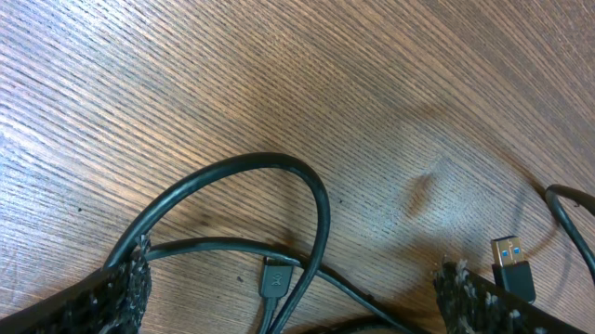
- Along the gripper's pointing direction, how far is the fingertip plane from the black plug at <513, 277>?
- ~0.065 metres
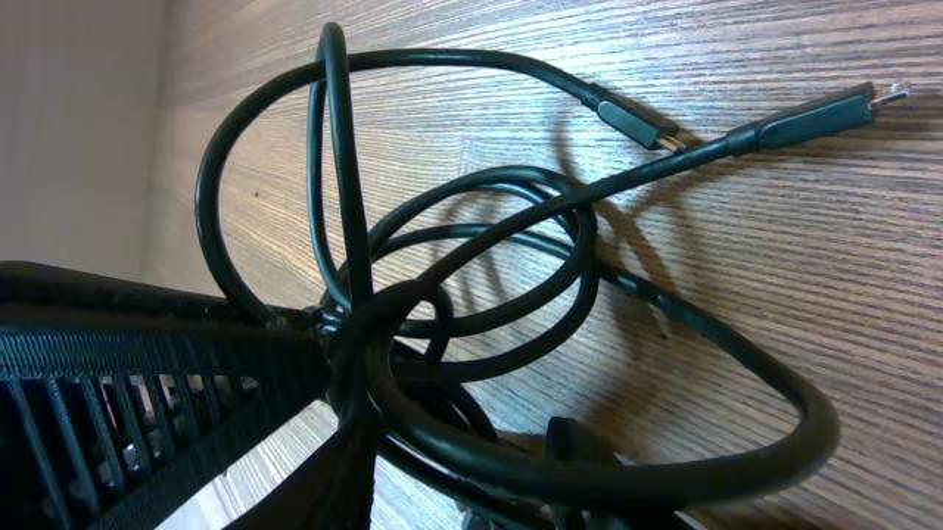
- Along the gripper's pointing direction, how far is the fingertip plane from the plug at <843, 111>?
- ~0.038 metres
